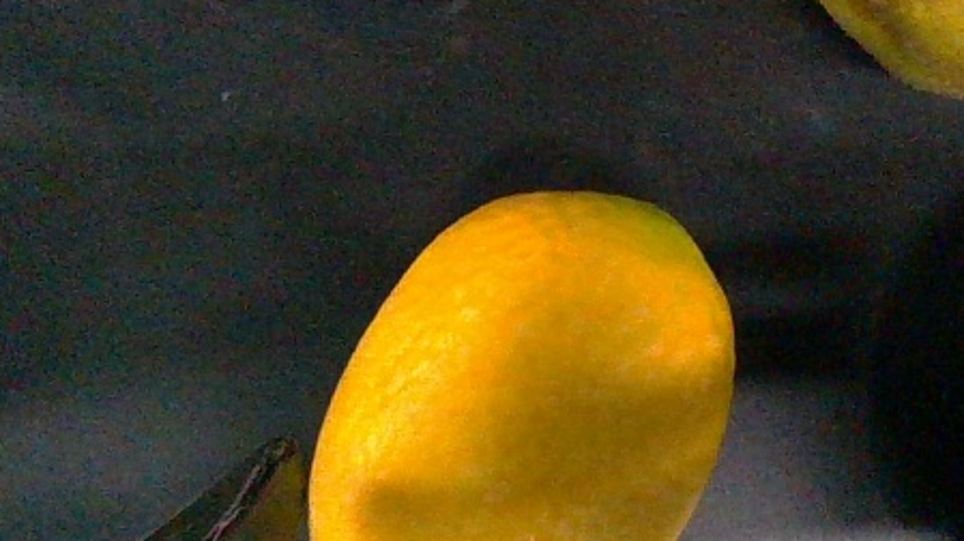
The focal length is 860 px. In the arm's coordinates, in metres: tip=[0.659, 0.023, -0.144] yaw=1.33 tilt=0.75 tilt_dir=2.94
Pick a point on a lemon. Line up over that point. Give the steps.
Lemon: at (518, 441)
Spot straight below the gripper: (635, 473)
Error right in the image ≈ -0.015 m
Error up in the image ≈ 0.003 m
Image right, in the arm's axes = (cos(yaw), sin(yaw)) = (cos(1.33), sin(1.33)) = (0.238, 0.971)
Image up, in the arm's axes = (-sin(yaw), cos(yaw)) = (-0.971, 0.238)
Move = error right × image right + error up × image up = -0.015 × (0.238, 0.971) + 0.003 × (-0.971, 0.238) = (-0.006, -0.014) m
Target = tip + move = (0.659, 0.023) + (-0.006, -0.014) = (0.653, 0.009) m
Length of the move = √((-0.006)² + (-0.014)²) = 0.015 m
Lined up before the move (within 0.02 m)? 0.015 < 0.02, so yes
